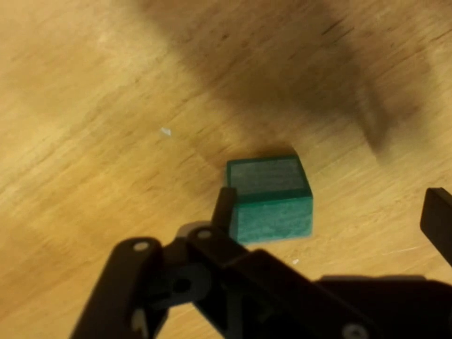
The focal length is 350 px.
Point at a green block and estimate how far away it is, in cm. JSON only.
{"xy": [273, 219], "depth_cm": 16.4}
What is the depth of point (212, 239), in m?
0.11
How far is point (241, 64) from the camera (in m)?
0.16
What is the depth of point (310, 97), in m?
0.17
